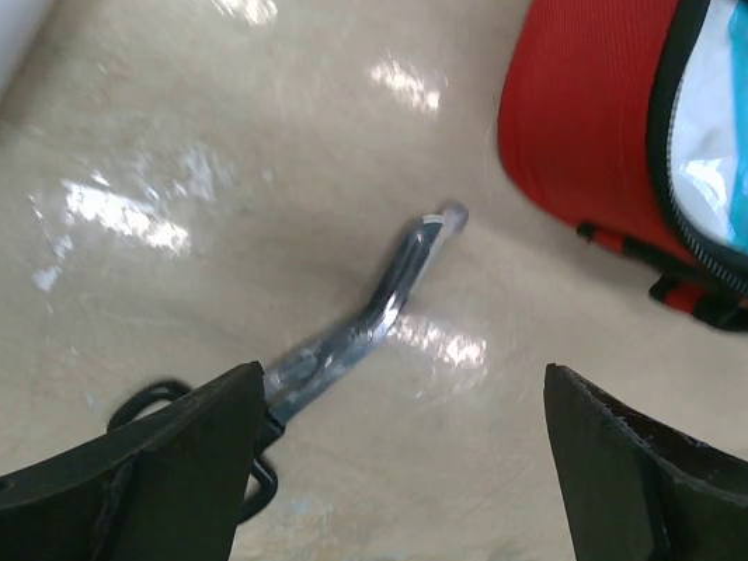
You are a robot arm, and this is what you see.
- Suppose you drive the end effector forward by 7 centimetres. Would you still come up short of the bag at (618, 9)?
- no
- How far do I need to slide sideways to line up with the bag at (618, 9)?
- Centering the tool tip on the bag at (618, 9) calls for a sideways translation of 5.0 centimetres to the right.
